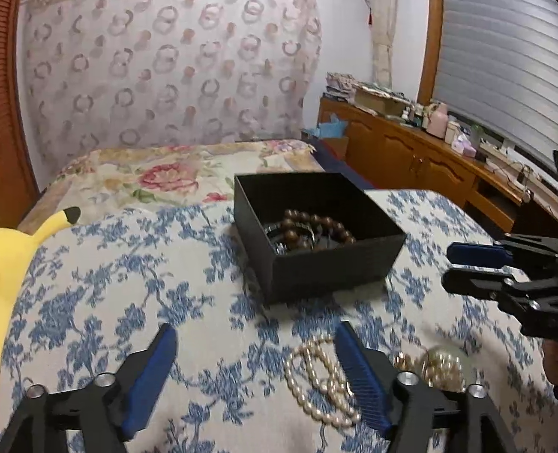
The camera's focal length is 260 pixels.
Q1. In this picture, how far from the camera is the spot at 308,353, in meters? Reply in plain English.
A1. The distance between the lens and the spot at 308,353 is 0.171m.

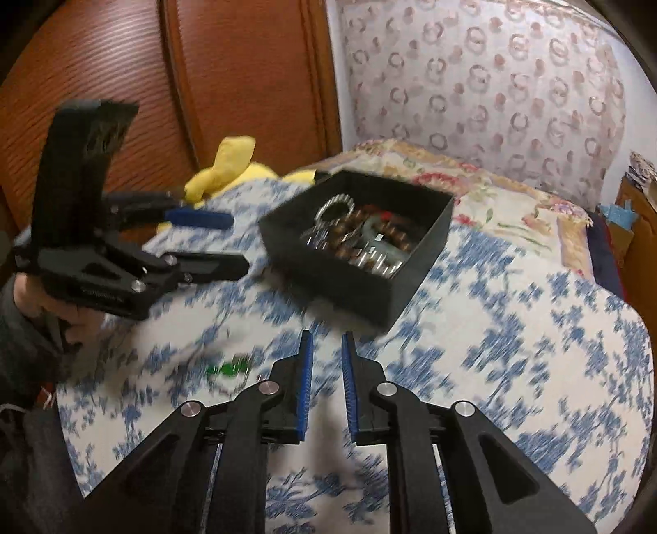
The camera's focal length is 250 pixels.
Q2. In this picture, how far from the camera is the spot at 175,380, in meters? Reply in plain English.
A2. The distance between the lens and the spot at 175,380 is 0.163m.

